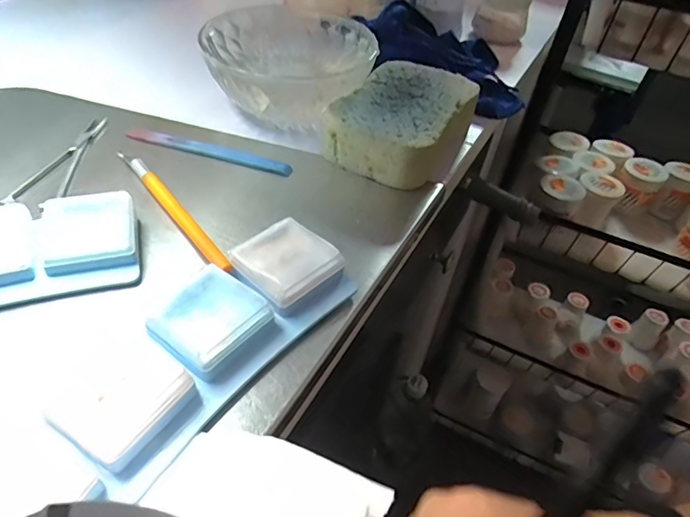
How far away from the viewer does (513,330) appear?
33.89 inches

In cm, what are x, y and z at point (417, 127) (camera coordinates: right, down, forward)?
(4.6, -8.3, 31.4)

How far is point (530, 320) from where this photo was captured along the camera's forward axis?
34.22 inches

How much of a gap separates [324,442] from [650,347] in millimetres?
588

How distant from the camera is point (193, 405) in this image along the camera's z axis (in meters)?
0.197

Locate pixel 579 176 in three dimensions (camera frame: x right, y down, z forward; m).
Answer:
(0.310, -0.108, 0.659)

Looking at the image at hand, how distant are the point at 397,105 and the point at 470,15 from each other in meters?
0.257

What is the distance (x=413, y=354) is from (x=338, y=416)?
0.181 m

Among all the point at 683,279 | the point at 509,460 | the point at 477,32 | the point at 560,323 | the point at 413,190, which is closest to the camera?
the point at 413,190

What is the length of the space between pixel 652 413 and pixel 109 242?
2.642 ft

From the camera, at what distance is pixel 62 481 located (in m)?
0.164

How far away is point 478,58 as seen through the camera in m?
0.435

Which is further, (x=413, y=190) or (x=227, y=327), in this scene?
(x=413, y=190)

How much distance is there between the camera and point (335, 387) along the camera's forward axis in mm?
908

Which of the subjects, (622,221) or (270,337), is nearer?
(270,337)

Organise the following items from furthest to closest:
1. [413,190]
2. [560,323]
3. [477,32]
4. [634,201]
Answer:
[560,323]
[634,201]
[477,32]
[413,190]

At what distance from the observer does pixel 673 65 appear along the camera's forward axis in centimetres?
47.5

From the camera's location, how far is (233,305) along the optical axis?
21.9cm

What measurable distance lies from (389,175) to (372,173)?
1.2 centimetres

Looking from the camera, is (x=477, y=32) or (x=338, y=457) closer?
(x=477, y=32)

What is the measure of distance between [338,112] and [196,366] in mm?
188

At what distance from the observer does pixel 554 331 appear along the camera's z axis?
0.860 meters

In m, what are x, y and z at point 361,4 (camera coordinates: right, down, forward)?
(0.016, -0.247, 0.484)
